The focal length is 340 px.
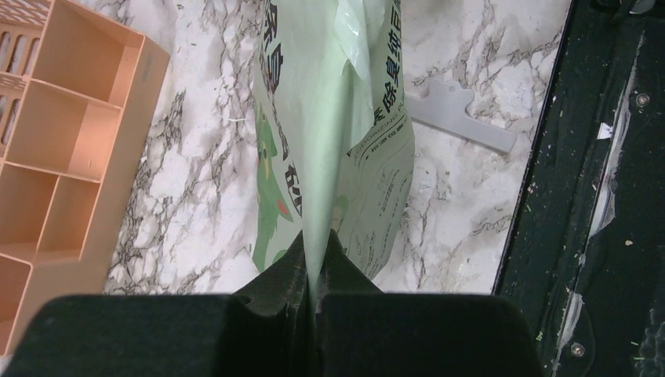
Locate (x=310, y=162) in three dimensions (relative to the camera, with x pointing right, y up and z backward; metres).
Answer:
(-0.007, 0.009, -0.100)

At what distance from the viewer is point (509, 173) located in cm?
33.0

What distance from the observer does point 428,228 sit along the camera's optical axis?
0.337m

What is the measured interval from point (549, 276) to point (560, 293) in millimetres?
17

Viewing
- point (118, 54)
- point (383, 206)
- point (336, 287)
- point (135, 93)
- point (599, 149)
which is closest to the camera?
point (336, 287)

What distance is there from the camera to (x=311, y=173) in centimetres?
10.0

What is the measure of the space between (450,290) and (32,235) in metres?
0.428

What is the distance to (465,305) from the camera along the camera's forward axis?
3.4 centimetres

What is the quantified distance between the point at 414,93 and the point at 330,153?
0.923ft

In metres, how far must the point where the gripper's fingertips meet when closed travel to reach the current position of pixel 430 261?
0.215

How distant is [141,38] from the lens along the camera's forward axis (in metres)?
0.366

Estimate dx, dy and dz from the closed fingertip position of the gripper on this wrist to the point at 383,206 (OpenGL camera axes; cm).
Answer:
(3.9, 0.9, -7.3)

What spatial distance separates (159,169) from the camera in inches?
15.11

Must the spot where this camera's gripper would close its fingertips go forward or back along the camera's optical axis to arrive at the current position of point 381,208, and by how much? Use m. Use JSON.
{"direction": "forward", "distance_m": 0.070}

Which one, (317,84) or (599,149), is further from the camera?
(599,149)

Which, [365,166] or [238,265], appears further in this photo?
[238,265]

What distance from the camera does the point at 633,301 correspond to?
0.302 metres

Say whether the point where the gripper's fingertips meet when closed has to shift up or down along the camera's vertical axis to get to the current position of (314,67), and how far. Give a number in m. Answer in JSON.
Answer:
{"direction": "up", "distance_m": 0.056}

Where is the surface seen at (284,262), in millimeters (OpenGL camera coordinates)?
(-15, -21, -102)

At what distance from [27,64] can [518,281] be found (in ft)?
2.031

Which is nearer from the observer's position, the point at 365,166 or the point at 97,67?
the point at 365,166

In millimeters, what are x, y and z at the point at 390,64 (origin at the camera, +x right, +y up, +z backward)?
(22, 53, -138)

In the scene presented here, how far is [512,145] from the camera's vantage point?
12.93 inches

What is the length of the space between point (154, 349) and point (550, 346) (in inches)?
14.78

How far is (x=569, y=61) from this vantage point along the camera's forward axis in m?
0.333

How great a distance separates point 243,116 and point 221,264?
0.162 m

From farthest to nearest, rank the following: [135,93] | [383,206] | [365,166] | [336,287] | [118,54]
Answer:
[118,54] → [135,93] → [383,206] → [365,166] → [336,287]
